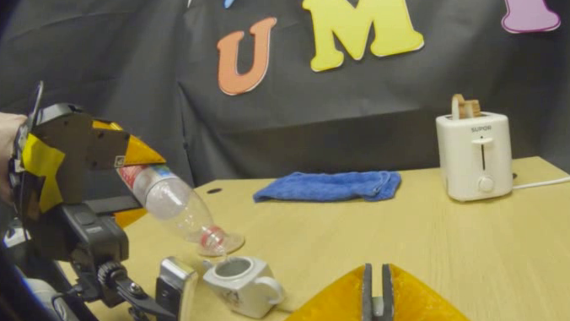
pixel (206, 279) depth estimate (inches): 9.5
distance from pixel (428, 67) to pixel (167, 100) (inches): 43.9
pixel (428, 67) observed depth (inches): 21.6
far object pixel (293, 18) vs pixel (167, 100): pixel (167, 100)
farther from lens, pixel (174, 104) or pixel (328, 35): pixel (174, 104)
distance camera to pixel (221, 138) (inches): 42.7
